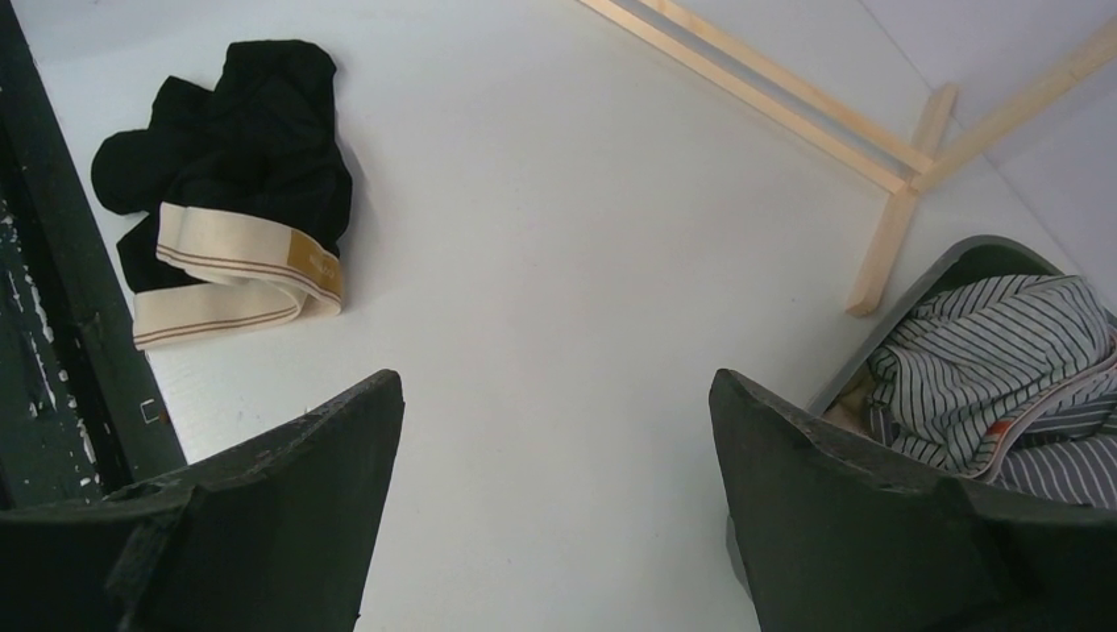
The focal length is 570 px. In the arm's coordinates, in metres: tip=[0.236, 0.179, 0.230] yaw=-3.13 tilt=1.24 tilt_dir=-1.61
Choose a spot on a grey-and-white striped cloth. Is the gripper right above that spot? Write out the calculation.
Grey-and-white striped cloth: at (991, 368)
Spot straight below the gripper: (507, 462)
Offset right in the picture ≈ 0.297 m
Offset up in the picture ≈ 0.055 m
Picture right, in the arm's axes = (cos(yaw), sin(yaw)) = (cos(-3.13), sin(-3.13)) = (-1.000, -0.012)
Picture up, in the arm's axes = (-sin(yaw), cos(yaw)) = (0.012, -1.000)
Move = offset right × picture right + offset up × picture up = 0.297 × (-1.000, -0.012) + 0.055 × (0.012, -1.000) = (-0.296, -0.059) m
Goal = tip + move = (0.236, 0.179) + (-0.296, -0.059) = (-0.060, 0.120) m
Distance to move = √((-0.296)² + (-0.059)²) = 0.302 m
Lined up (within 0.02 m)? 0.302 ≥ 0.02, so no
